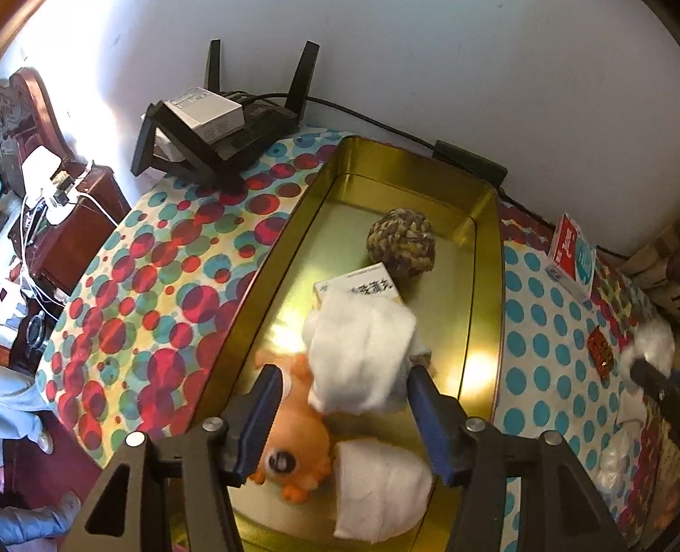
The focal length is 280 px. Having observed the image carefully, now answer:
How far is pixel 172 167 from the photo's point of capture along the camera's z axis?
0.819ft

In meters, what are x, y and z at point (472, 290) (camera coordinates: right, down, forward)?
(0.116, 0.011, 0.223)

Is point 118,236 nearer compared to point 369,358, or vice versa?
point 369,358

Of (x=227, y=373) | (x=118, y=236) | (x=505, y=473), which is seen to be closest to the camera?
(x=505, y=473)

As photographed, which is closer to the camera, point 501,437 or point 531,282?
point 501,437

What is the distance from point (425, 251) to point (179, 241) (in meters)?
0.21

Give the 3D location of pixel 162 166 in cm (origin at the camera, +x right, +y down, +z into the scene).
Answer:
(-20.5, -13.0, 25.6)

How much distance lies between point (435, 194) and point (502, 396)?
0.20 meters

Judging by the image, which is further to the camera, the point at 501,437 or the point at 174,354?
the point at 174,354

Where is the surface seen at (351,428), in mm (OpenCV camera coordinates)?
(7, 99, 162)

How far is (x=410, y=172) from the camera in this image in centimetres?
25.0

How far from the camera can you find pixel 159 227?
23.0 cm

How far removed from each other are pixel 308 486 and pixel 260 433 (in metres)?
0.06

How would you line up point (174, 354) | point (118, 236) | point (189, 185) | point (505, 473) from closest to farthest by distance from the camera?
1. point (505, 473)
2. point (174, 354)
3. point (118, 236)
4. point (189, 185)

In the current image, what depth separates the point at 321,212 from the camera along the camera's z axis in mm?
248

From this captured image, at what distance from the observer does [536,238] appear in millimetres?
274

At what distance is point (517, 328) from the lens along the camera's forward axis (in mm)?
212

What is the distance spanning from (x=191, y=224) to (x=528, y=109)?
38.1 centimetres

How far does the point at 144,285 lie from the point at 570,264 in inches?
17.09

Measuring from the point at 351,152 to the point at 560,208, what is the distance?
0.30 meters

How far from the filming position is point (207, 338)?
7.24 inches

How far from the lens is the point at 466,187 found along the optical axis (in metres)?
0.24

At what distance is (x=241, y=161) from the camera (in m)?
0.26
